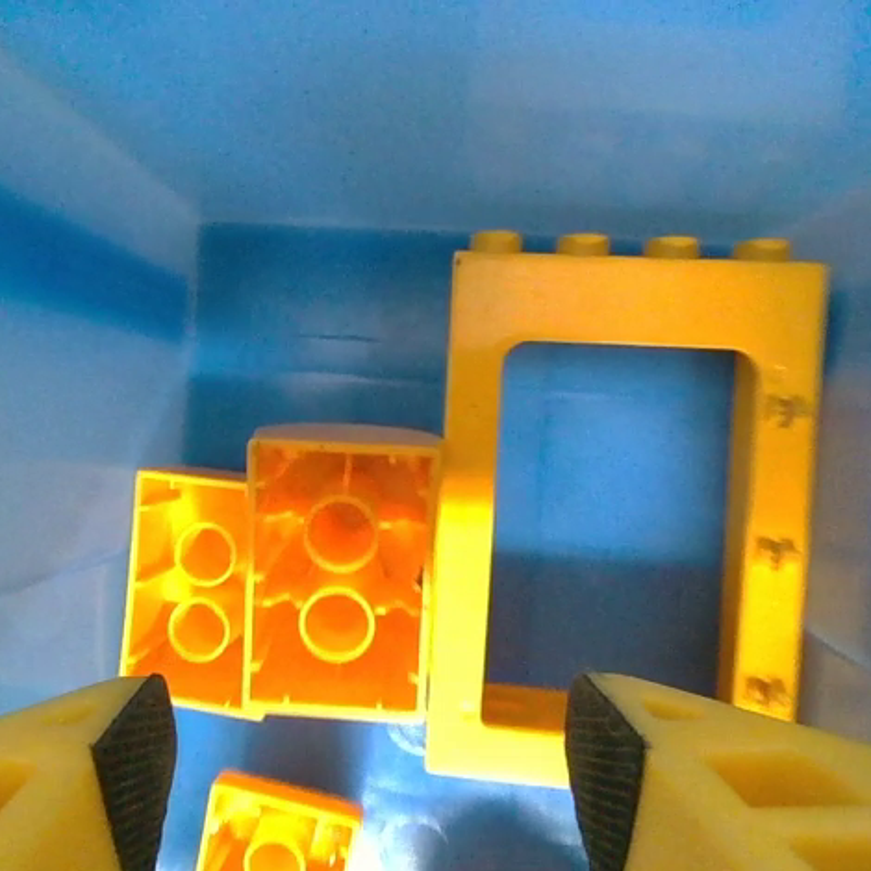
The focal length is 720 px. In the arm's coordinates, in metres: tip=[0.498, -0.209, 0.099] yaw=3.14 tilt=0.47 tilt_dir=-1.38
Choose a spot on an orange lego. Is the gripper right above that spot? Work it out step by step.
Orange lego: at (277, 834)
Spot straight below the gripper: (385, 645)
Gap right in the picture: about -0.025 m
Gap up in the picture: about -0.046 m
Picture right, in the arm's axes = (cos(yaw), sin(yaw)) = (cos(3.14), sin(3.14)) = (-1.000, 0.002)
Picture up, in the arm's axes = (-sin(yaw), cos(yaw)) = (-0.002, -1.000)
Move = gap right * picture right + gap up * picture up = -0.025 * (-1.000, 0.002) + (-0.046) * (-0.002, -1.000) = (0.025, 0.046) m
New position = tip + move = (0.498, -0.209) + (0.025, 0.046) = (0.523, -0.163) m
Distance to move = sqrt(0.025^2 + 0.046^2) = 0.052 m
Lined up (within 0.02 m)? 0.052 >= 0.02, so no
